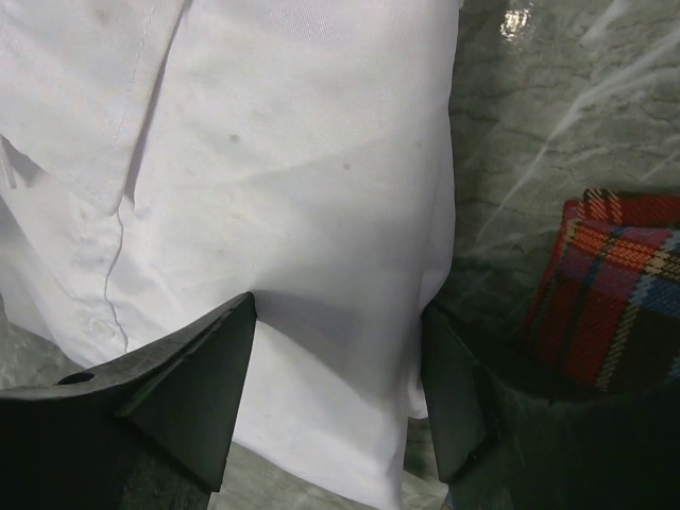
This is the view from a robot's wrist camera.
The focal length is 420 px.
### Quick sanity check: the surface at (542, 217) more than 60 mm out from the camera?
Yes

### Do you think the surface at (598, 217) or the surface at (288, 170) is closer to the camera?
The surface at (598, 217)

### Between the surface at (587, 155) and the surface at (251, 392), which is nearer the lens?
The surface at (587, 155)

### How far is the surface at (303, 384) from me, looking through this camera?
152 mm

